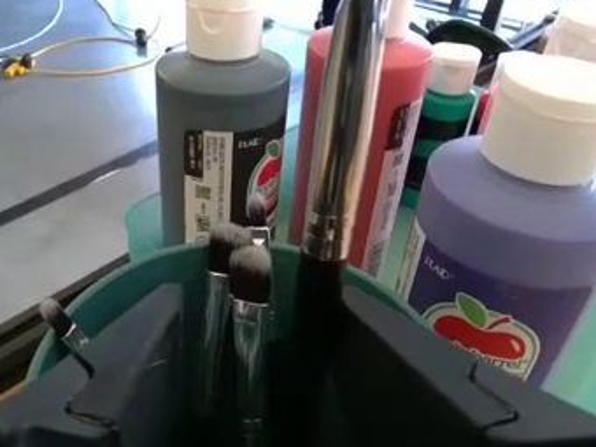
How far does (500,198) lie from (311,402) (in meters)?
0.071

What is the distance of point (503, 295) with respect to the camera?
0.492ft

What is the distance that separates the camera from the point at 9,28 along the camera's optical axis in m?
2.865

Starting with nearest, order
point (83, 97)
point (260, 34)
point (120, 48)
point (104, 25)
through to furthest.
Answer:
1. point (260, 34)
2. point (83, 97)
3. point (120, 48)
4. point (104, 25)

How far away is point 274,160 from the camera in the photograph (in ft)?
0.701

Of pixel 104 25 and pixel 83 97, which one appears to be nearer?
pixel 83 97

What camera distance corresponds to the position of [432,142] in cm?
35.5

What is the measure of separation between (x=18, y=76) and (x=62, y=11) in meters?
0.955

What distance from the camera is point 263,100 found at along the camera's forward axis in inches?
7.66

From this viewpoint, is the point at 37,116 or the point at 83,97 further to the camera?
the point at 83,97

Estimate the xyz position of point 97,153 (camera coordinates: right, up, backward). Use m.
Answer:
(-0.726, 0.254, -1.960)

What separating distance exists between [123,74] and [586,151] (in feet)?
8.562

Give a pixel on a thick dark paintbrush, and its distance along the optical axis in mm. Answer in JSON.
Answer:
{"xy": [347, 83], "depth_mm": 85}

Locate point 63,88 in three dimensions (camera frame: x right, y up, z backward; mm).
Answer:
(-1030, 597, -2356)

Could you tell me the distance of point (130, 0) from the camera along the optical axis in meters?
3.384

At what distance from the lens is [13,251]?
4.892 ft

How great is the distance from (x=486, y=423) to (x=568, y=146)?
0.093 m

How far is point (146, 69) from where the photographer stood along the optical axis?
2.579 metres
